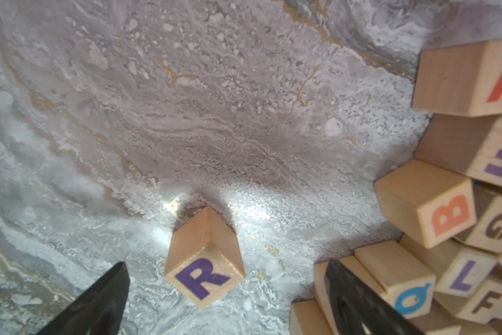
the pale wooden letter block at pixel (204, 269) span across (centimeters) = 4.0
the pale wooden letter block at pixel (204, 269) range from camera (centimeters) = 9.9
